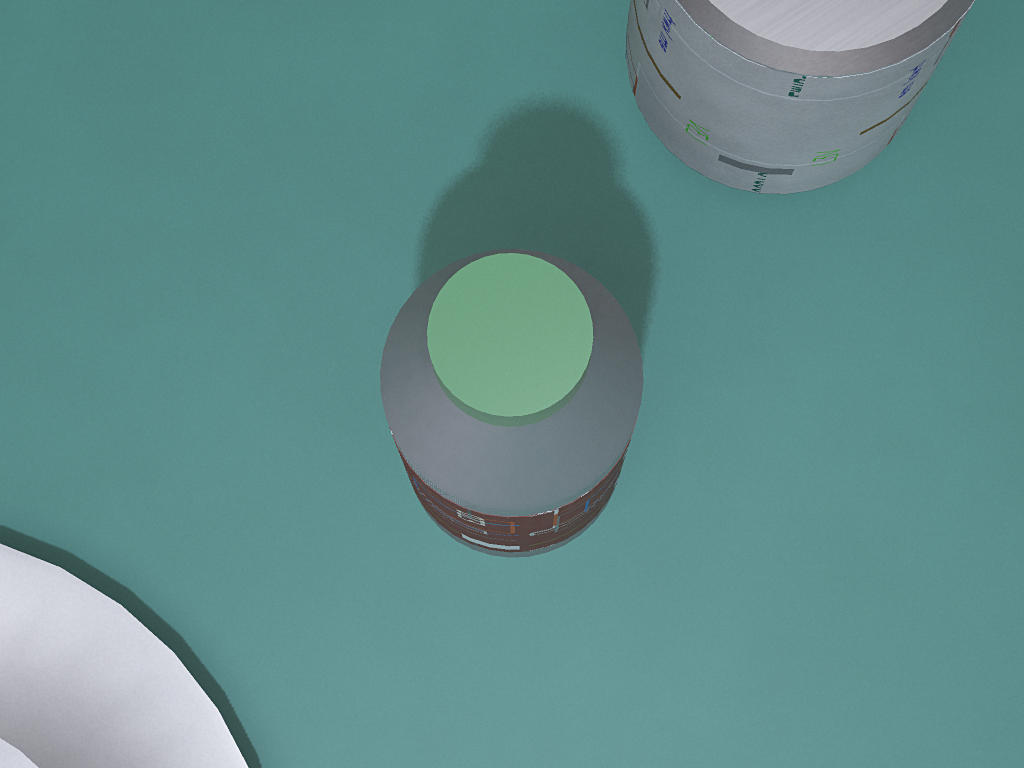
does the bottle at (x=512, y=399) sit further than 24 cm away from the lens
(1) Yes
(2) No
(1) Yes
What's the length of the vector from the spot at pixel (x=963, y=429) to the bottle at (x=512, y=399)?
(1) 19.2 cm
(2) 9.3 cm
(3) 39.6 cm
(1) 19.2 cm
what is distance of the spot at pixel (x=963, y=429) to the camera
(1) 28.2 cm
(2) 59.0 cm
(2) 59.0 cm
